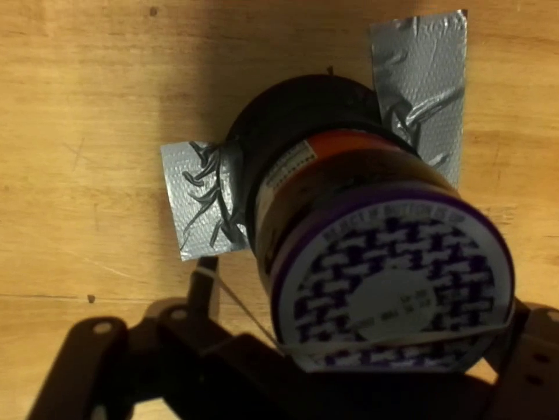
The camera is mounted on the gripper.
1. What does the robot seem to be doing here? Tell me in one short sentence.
It seems to be gripping a jar that sits in a black holder.
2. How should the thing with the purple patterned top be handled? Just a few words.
Grip its sides firmly, keep upright
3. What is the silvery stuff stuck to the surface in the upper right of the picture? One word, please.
tape
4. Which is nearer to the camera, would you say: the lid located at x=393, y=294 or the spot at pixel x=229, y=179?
The nearer one is the lid located at x=393, y=294.
